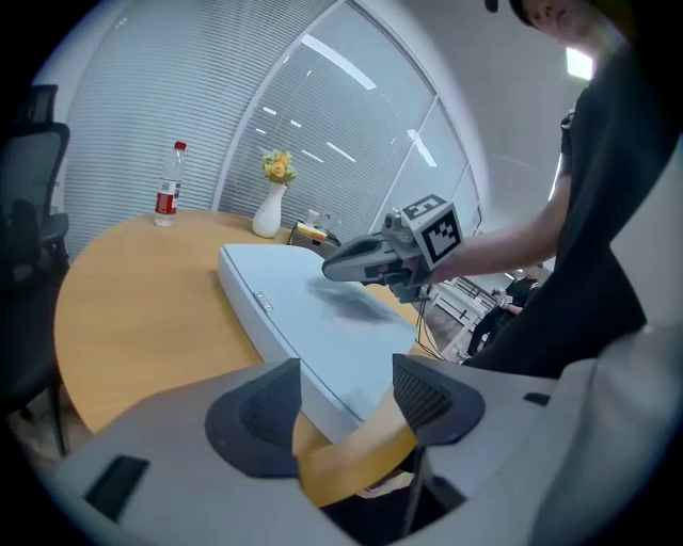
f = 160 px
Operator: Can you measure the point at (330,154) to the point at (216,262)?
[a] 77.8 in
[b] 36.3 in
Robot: [b] 36.3 in
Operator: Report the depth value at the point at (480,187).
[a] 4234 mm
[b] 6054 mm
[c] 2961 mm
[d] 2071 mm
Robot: [d] 2071 mm
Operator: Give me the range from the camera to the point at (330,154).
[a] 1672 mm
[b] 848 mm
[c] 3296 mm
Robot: [b] 848 mm
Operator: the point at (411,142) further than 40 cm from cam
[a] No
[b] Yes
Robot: [b] Yes
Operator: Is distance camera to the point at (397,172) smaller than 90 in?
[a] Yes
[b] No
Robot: [a] Yes
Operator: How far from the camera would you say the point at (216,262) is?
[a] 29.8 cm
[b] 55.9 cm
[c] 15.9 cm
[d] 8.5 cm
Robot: [a] 29.8 cm
